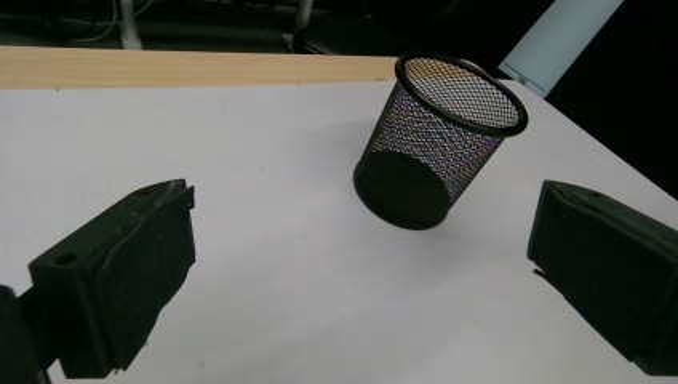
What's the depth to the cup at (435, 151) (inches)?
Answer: Approx. 8.3 inches
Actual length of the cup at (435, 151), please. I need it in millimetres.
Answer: Approx. 127 millimetres
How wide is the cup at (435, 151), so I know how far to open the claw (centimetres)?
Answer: Approx. 7.6 centimetres
